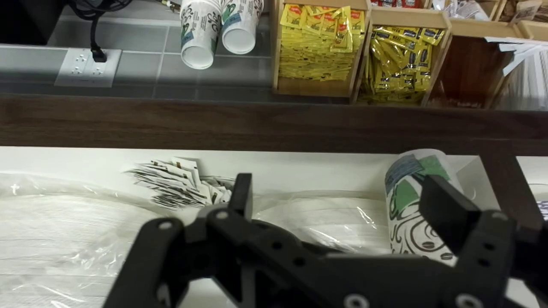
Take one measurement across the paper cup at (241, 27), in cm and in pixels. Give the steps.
Physical span ≈ 6.0 cm
Opposite edges: (222, 27), (256, 27)
Span in pixels = 256 − 222 = 34 px
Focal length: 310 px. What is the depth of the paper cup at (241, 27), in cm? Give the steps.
Distance from the camera = focal length × physical span / span in pixels = 310 × 6.0 / 34 = 54.7 cm
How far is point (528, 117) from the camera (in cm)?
33.3
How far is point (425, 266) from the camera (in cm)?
9.2
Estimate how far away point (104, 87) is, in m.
0.688
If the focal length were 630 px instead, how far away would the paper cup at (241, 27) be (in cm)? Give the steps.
Distance from the camera = focal length × physical span / span in pixels = 630 × 6.0 / 34 = 111.2 cm
